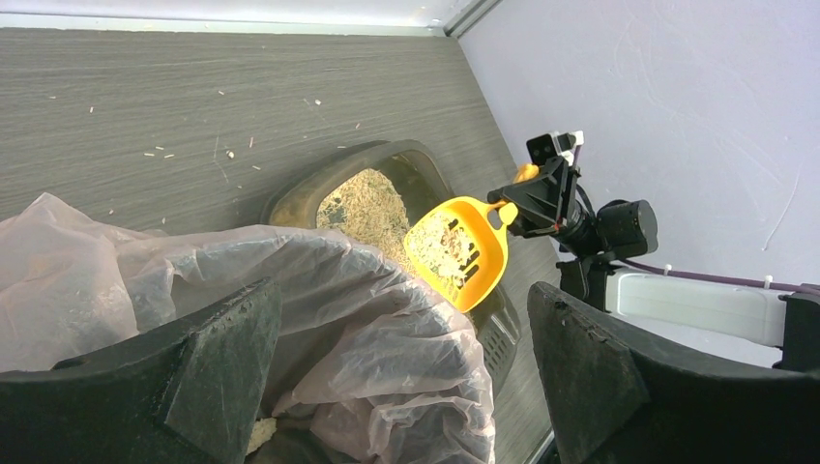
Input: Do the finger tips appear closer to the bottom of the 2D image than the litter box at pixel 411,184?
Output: yes
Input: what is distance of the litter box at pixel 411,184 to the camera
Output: about 58.1 centimeters
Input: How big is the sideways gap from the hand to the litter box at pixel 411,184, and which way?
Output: 0.4 centimeters to the right
